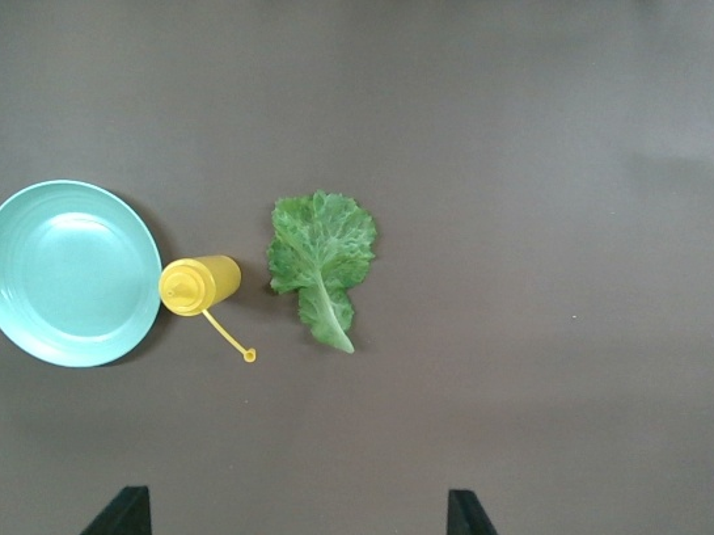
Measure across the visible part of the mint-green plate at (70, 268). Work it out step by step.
Real size ≈ 19.7 cm
Edges: (69, 181), (69, 366)
Size in pixels = 366 − 181 = 185 px
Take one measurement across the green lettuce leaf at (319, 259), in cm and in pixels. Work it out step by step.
Real size ≈ 14.2 cm
Edges: (309, 327), (329, 194)
Size in pixels = √((329 − 309)² + (327 − 194)²) = 134 px
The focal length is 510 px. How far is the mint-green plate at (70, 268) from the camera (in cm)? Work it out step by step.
Distance from the camera = focal length × real size ÷ size in pixels = 510 × 19.7 ÷ 185 = 54.3 cm
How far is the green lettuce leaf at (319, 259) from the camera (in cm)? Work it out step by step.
Distance from the camera = focal length × real size ÷ size in pixels = 510 × 14.2 ÷ 134 = 54.0 cm
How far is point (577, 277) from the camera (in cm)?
55.1
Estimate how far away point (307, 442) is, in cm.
58.7
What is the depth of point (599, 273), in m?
0.550
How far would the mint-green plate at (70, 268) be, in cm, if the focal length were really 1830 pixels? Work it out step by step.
Distance from the camera = focal length × real size ÷ size in pixels = 1830 × 19.7 ÷ 185 = 194.9 cm
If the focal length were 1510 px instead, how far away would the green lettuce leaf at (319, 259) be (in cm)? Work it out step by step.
Distance from the camera = focal length × real size ÷ size in pixels = 1510 × 14.2 ÷ 134 = 160.0 cm
